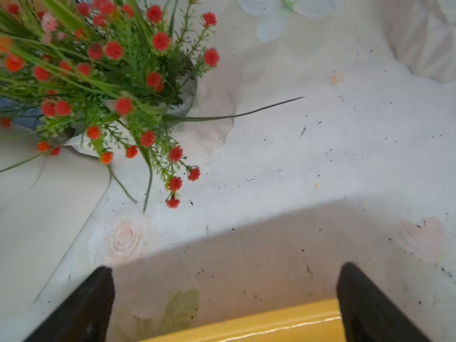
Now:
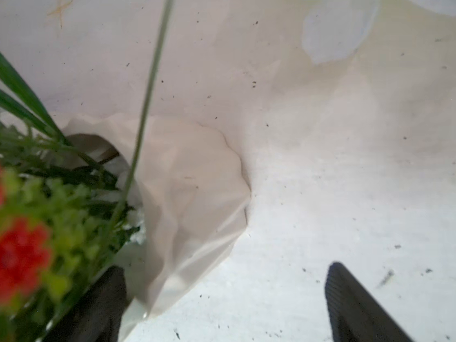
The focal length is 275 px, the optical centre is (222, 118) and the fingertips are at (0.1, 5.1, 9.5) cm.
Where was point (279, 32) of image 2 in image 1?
[245, 31]
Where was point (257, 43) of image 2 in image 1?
[235, 36]
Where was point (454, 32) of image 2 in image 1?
[318, 25]
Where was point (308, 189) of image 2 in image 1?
[263, 99]
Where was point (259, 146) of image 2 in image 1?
[238, 86]
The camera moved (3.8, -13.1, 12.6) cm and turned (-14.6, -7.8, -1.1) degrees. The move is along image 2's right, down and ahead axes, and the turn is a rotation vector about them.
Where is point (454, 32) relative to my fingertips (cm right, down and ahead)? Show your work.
In image 1: (318, 25)
Lens distortion: small, but non-square pixels can throw off triangulation
Depth by eye ≈ 13.4 cm
Right of the camera ≈ 11.3 cm
Down from the camera ≈ -3.9 cm
Offset = (right, down, depth) − fingertips = (11.3, -3.9, 13.4) − (0.1, 5.1, 9.5) = (11.2, -9.0, 3.9) cm
Between the fingers? no
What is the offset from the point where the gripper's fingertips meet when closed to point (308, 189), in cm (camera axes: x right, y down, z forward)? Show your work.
In image 1: (263, 99)
Lens distortion: small
With the camera's turn undone = (263, 99) rotated by (14.6, 7.8, 1.1) degrees = (307, 25)
Parallax in y = 25 − 189 = -164 px
Pixels from centre = 25 − 118 = -93 px
Depth = (focal length × move down − pixels from centre × move ahead) / parallax = (275 × (-13.1) − (-93) × 12.6) / (-164) = (-3602.5 − (-1171.8)) / (-164) = -2430.7 / (-164) = 14.8 cm
Right of the camera ≈ 4.6 cm
Down from the camera ≈ 3.5 cm
Offset = (right, down, depth) − fingertips = (4.6, 3.5, 14.8) − (0.1, 5.1, 9.5) = (4.5, -1.6, 5.3) cm
Between the fingers? no
